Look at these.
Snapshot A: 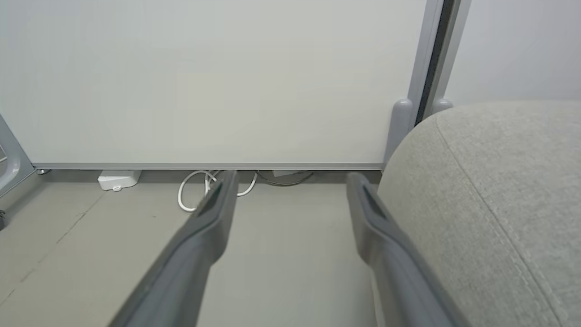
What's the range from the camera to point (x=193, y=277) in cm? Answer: 7.0 centimetres
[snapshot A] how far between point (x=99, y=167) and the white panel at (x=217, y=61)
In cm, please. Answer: 44.8 centimetres
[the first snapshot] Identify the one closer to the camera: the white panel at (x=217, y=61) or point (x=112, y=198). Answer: the white panel at (x=217, y=61)
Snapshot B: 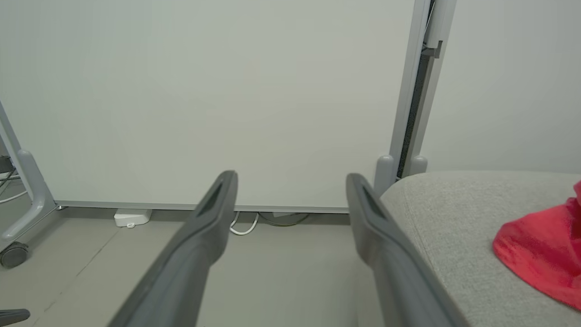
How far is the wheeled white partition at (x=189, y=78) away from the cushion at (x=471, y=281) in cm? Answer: 60.7 centimetres
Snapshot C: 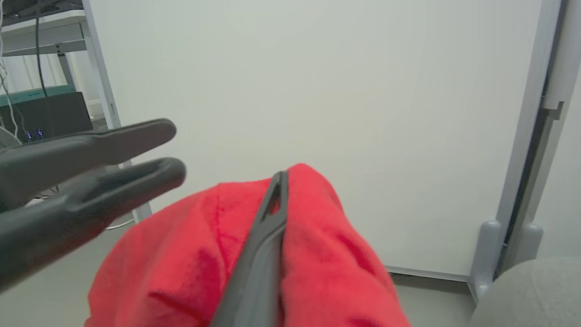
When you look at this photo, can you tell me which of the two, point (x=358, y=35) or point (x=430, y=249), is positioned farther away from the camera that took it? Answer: point (x=430, y=249)
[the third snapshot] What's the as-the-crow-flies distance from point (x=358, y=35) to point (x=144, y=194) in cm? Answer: 53.2 centimetres
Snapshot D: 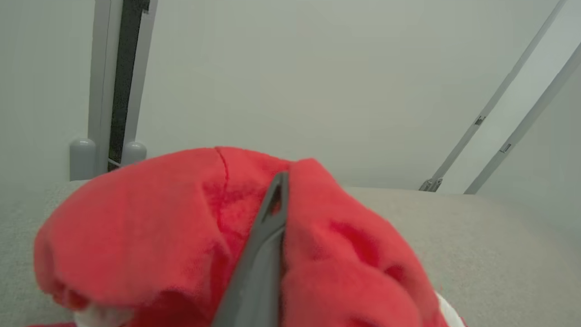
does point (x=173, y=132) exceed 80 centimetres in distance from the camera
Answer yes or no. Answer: no
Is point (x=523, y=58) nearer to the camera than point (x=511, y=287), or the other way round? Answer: point (x=511, y=287)
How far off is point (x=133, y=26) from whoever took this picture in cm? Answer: 40.6 centimetres
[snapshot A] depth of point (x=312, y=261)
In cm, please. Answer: 53.8 centimetres
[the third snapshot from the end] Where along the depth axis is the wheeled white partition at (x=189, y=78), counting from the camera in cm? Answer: 60.6 centimetres
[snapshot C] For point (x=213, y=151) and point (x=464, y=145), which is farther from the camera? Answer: point (x=213, y=151)
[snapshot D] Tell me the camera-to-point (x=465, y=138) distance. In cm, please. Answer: 98.8 centimetres
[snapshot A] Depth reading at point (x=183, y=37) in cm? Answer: 51.9 centimetres
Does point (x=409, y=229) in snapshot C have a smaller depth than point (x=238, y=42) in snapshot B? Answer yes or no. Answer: no
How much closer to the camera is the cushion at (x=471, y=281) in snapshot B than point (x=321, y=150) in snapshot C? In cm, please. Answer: 41.2 centimetres
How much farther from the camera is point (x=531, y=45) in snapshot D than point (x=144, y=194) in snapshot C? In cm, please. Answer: 70.1 centimetres
